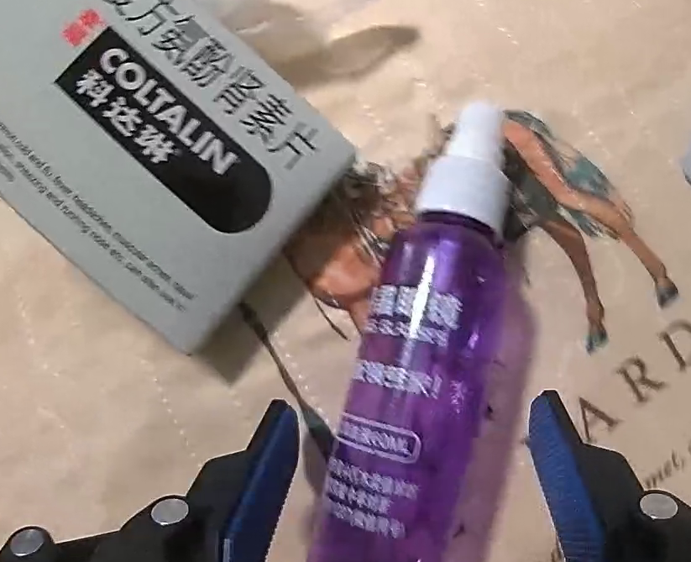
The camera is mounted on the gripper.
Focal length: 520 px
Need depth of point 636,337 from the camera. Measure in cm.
about 12.8 cm

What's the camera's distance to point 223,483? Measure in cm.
about 8.4 cm

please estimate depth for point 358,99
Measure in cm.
about 15.6 cm

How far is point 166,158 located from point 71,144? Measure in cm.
about 2.5 cm

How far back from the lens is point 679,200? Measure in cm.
about 13.5 cm

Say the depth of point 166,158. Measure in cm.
about 12.0 cm

